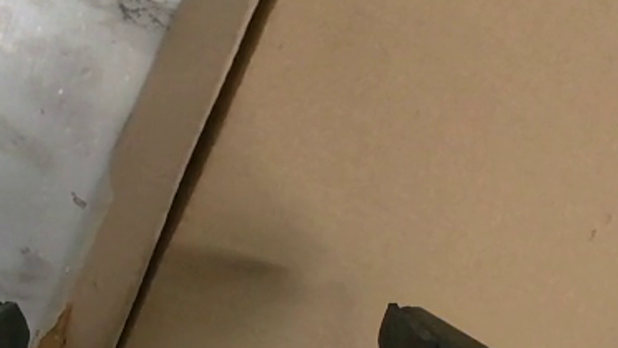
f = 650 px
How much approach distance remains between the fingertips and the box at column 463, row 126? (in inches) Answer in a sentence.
To be level with the box at column 463, row 126, the gripper must still advance 2.2 in.
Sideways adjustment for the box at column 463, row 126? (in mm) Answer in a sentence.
Centering the tool tip on the box at column 463, row 126 calls for a sideways translation of 70 mm right.
